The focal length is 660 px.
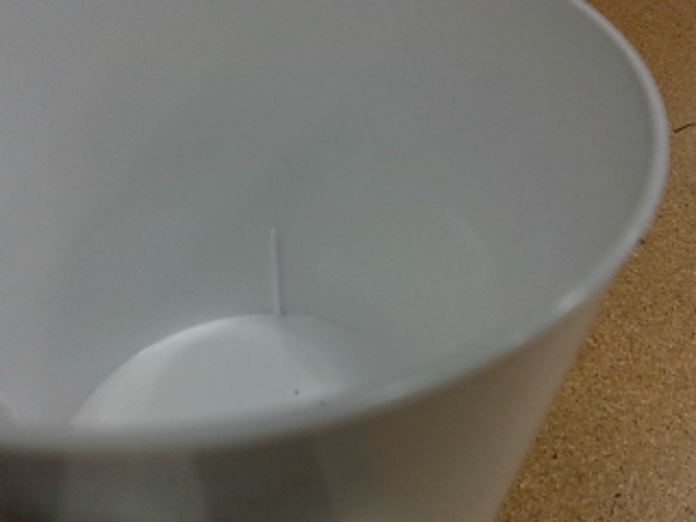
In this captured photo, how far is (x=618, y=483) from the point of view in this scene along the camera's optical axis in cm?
22.6

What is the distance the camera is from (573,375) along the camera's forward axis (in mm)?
256

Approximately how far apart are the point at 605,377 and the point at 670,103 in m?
0.210

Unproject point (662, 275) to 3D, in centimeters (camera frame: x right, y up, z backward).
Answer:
(13.5, -0.7, -29.8)

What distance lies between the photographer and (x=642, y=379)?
258 mm

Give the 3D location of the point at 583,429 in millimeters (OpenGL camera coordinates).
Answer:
(81, -61, -240)

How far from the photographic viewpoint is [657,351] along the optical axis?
268 mm

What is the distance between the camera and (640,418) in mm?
245

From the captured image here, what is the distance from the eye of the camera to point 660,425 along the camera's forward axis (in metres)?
0.244

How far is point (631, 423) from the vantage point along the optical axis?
24.4 cm

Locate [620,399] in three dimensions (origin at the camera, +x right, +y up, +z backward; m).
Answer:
(0.098, -0.052, -0.251)

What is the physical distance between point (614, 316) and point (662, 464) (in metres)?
0.066

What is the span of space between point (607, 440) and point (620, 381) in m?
0.028

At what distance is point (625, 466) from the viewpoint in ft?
0.758

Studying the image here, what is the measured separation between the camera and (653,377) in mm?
259
